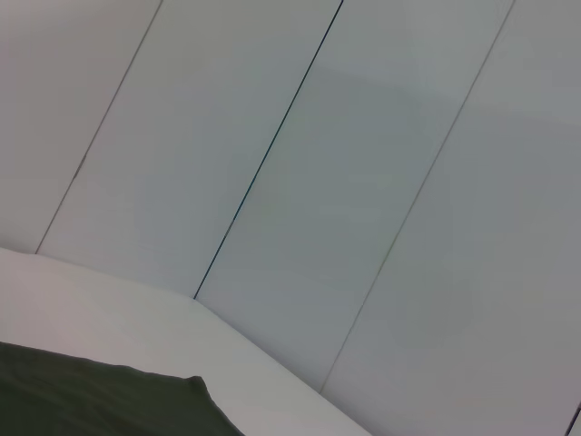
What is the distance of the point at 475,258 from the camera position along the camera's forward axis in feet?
3.18

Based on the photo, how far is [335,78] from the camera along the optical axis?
1253mm

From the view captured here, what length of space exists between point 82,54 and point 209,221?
45.2 centimetres

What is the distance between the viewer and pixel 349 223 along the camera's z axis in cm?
113.0

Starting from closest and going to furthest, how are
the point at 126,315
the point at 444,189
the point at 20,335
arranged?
1. the point at 20,335
2. the point at 126,315
3. the point at 444,189

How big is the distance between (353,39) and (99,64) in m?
0.57

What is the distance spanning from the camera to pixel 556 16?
1.01 meters

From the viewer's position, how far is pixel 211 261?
51.03 inches

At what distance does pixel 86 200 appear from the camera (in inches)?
40.46

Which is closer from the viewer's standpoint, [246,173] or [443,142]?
[443,142]

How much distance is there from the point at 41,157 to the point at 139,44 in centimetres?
26.5

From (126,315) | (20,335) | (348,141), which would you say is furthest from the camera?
(348,141)

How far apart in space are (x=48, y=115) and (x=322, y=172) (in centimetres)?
55.2

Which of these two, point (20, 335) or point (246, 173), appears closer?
point (20, 335)

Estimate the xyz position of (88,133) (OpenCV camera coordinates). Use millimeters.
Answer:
(-348, -158, 988)

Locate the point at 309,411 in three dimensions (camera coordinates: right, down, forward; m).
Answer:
(0.040, 0.307, 0.902)

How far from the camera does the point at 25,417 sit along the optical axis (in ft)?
1.55

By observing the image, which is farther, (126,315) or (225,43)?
(225,43)

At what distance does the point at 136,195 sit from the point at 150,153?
0.09 m

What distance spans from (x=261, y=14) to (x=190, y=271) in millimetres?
581

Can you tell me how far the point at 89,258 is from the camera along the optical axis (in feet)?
3.51

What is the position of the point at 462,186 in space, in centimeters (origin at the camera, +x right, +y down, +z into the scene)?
(32.7, -6.5, 102.1)

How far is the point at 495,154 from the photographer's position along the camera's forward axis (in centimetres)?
100.4
